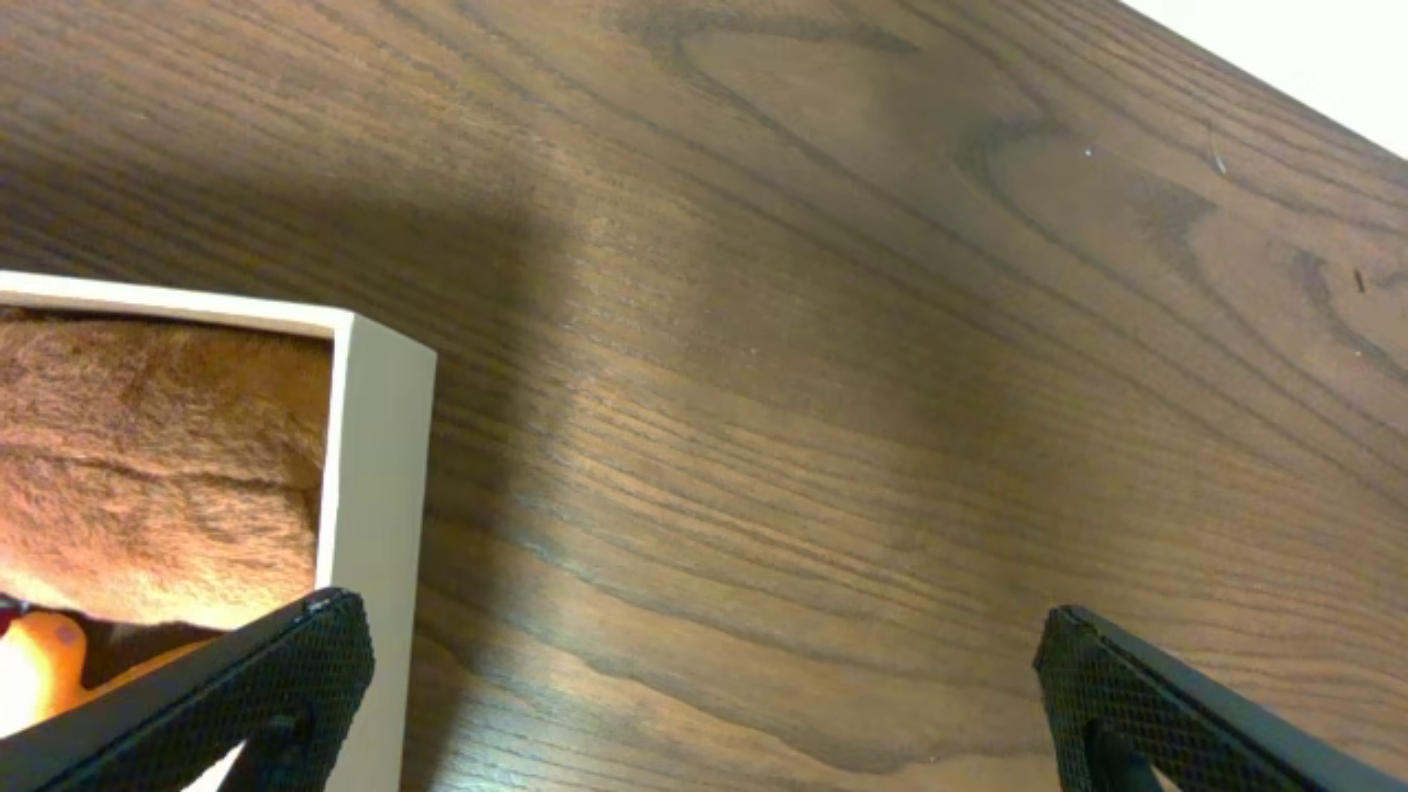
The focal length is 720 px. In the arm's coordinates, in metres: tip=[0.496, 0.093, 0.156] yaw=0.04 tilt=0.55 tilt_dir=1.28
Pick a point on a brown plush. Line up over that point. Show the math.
Brown plush: pixel (163, 414)
Going straight down, the gripper lands at: (607, 531)
Error right in the picture: about -0.109 m
Error up in the picture: about 0.036 m
Picture right, in the arm's axes = (cos(yaw), sin(yaw)) = (cos(0.04), sin(0.04)) = (0.999, 0.040)
Picture up, in the arm's axes = (-sin(yaw), cos(yaw)) = (-0.040, 0.999)
Move = error right * picture right + error up * picture up = -0.109 * (0.999, 0.040) + 0.036 * (-0.040, 0.999) = (-0.110, 0.032) m
Target = tip + move = (0.496, 0.093) + (-0.110, 0.032) = (0.386, 0.125) m
Distance to move = sqrt((-0.110)^2 + 0.032^2) = 0.115 m
Lined up before the move (within 0.02 m)? 0.115 >= 0.02, so no
